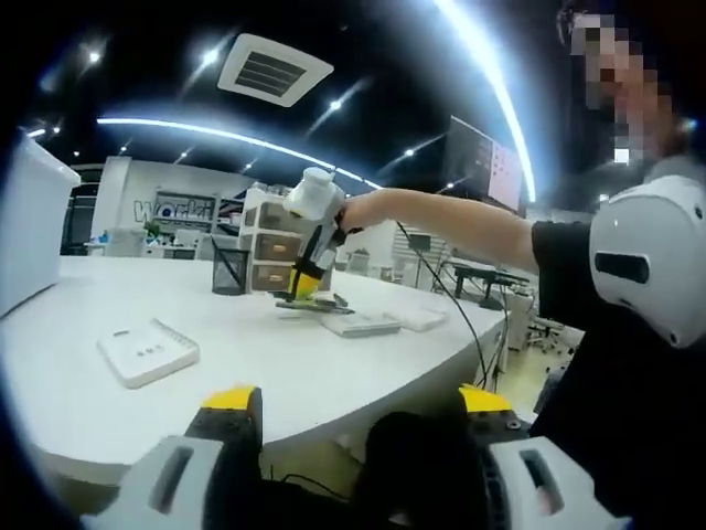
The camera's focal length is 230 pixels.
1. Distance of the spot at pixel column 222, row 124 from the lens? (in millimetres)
2611 millimetres.
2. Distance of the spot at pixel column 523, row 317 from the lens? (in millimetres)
2123 millimetres.
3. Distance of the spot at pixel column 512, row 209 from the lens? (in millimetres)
1059 millimetres.
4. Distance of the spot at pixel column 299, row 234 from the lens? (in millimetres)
540 millimetres.
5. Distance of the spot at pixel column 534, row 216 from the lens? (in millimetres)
3637 millimetres.
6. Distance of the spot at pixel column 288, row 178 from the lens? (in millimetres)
5185 millimetres.
